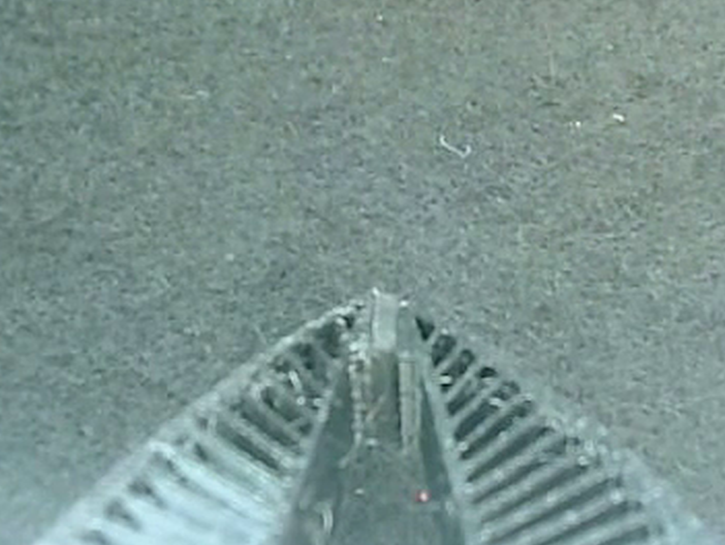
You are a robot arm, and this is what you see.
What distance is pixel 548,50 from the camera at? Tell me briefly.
The depth is 14.4 cm.
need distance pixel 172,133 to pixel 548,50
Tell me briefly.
The distance is about 6.1 cm.
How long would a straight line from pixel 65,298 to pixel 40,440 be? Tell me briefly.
My estimate is 2.2 cm.
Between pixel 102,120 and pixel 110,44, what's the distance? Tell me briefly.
I get 1.2 cm.
